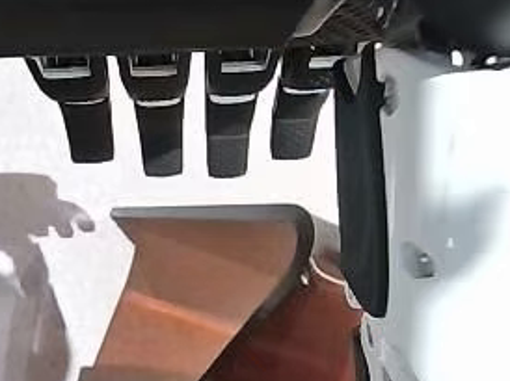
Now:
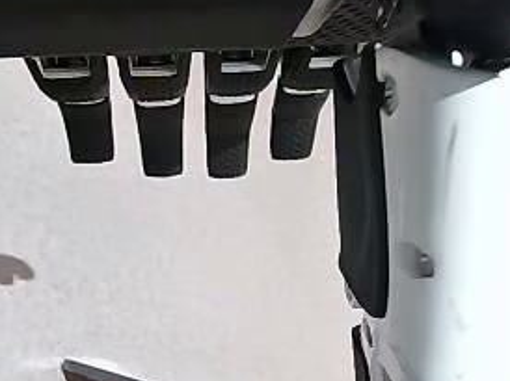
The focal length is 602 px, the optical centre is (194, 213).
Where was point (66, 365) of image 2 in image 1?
[113, 212]
